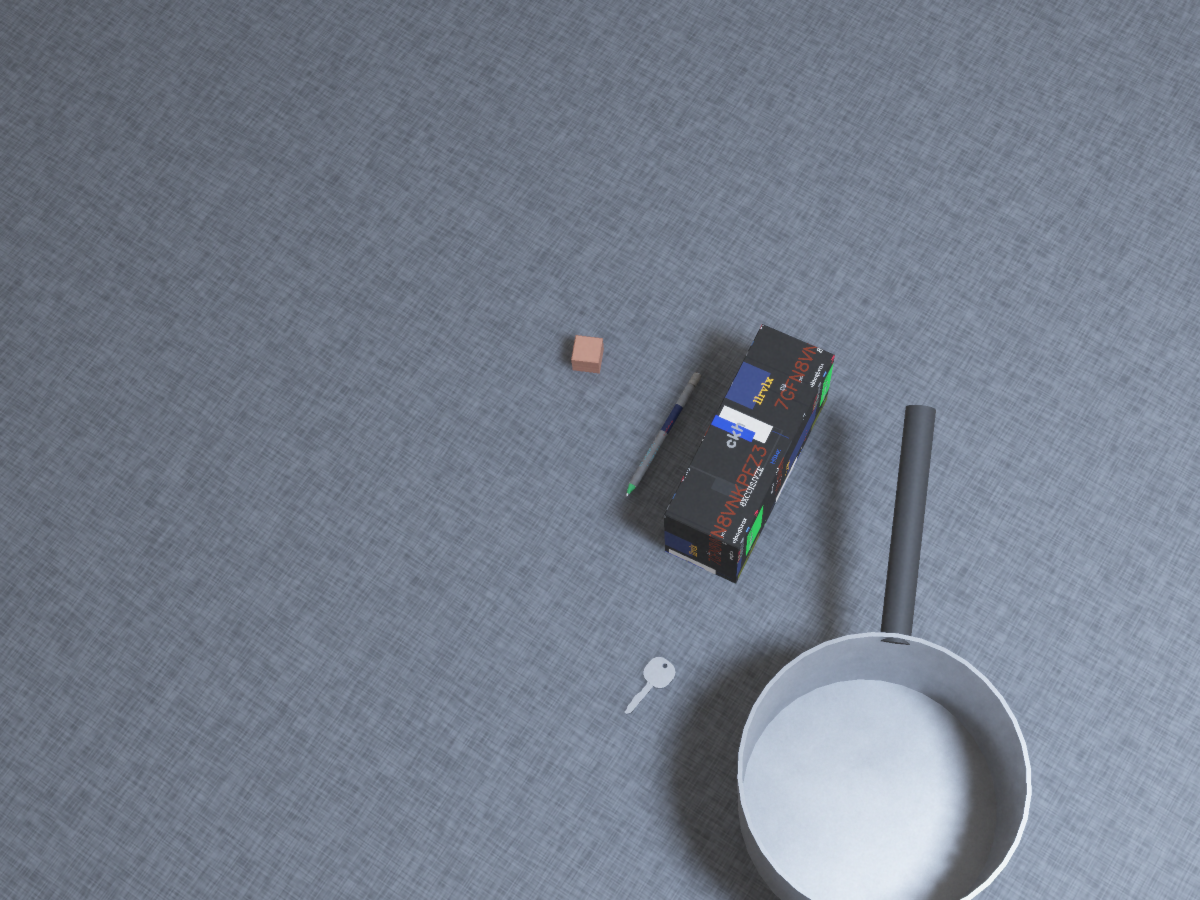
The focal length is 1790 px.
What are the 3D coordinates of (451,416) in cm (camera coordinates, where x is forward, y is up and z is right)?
(146.6, 2.7, -12.1)

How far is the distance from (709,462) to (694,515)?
44mm

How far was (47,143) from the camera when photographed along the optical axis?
1.58 meters

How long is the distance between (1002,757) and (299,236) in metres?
0.72

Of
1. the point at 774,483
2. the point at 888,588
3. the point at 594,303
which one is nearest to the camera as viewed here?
the point at 888,588

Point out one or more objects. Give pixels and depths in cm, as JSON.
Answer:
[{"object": "block", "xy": [587, 354], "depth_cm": 145.6}, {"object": "pot", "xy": [884, 749], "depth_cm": 134.5}]

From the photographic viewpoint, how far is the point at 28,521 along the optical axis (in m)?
1.45

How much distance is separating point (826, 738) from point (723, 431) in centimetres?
24.4

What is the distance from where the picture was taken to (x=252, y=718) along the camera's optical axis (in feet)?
4.53

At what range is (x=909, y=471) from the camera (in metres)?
1.29

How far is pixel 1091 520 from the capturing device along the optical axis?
1.41 m

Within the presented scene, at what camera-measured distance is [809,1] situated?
1.60 metres

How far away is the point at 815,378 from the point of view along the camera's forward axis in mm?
1368

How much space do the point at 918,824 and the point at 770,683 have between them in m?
0.18

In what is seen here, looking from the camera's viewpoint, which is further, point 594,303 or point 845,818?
point 594,303

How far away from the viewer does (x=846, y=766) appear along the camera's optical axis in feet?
4.40

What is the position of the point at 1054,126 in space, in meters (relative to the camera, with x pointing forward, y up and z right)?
(1.539, 0.278, 0.390)

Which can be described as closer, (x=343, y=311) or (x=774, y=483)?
(x=774, y=483)
